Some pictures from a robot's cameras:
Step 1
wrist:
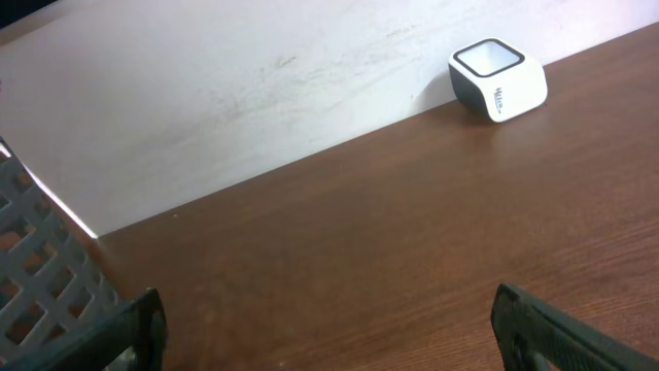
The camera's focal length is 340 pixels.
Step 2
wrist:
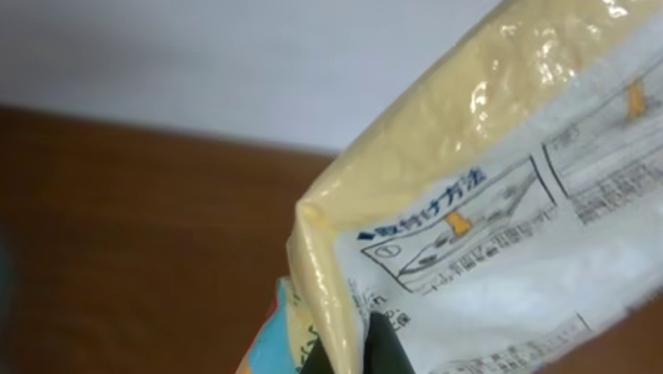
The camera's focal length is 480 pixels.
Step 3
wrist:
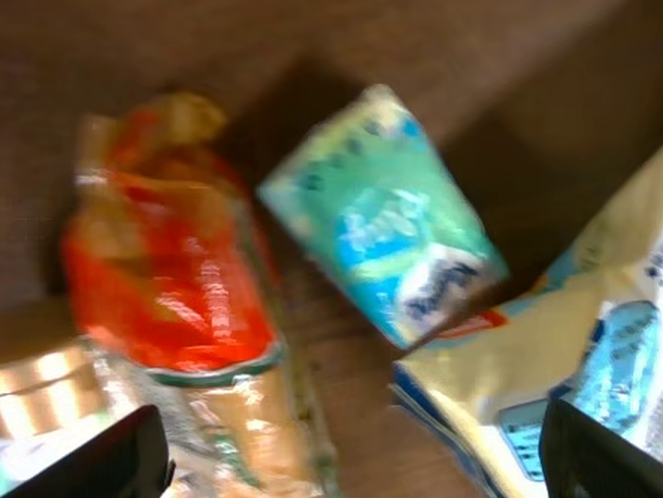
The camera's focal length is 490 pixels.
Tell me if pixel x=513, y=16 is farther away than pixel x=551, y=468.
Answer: Yes
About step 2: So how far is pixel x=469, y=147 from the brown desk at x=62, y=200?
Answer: 62.8 cm
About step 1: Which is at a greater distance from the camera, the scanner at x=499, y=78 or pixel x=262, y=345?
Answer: The scanner at x=499, y=78
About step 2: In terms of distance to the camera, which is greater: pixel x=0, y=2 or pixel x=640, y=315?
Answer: Pixel x=640, y=315
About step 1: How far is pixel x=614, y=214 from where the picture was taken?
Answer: 28.6 cm
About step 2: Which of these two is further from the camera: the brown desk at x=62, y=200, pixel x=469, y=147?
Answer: The brown desk at x=62, y=200
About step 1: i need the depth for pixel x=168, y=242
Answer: 56.0 cm
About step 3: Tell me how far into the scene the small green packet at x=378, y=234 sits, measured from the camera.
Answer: 14.9 cm
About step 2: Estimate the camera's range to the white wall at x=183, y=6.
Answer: 54.8 cm
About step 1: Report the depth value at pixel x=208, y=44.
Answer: 54.8 cm
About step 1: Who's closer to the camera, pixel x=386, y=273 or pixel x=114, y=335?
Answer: Pixel x=114, y=335
